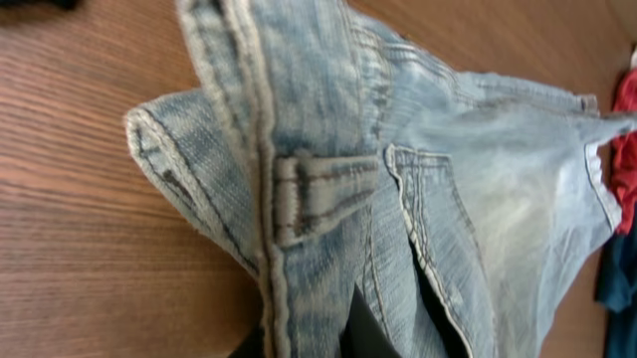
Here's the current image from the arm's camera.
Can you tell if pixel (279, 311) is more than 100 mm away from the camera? no
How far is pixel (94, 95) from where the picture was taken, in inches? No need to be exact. roughly 5 in
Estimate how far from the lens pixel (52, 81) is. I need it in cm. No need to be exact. roughly 12 cm
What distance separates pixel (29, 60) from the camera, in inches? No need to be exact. roughly 4 in
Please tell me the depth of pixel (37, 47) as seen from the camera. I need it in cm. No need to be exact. roughly 11 cm
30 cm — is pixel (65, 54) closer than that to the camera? yes
